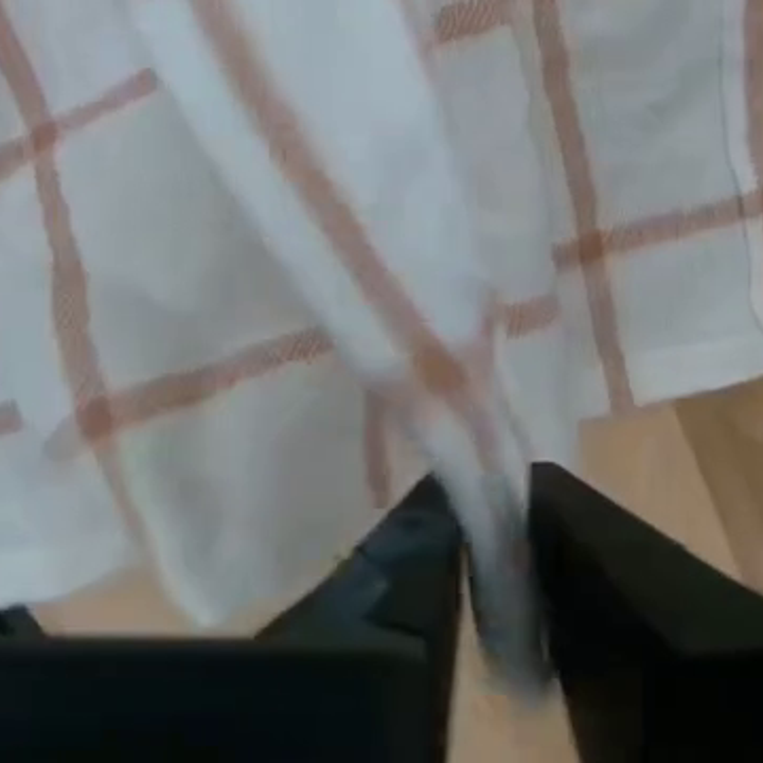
1. Find the towel and give the pixel.
(471, 458)
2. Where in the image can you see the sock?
Not in the image
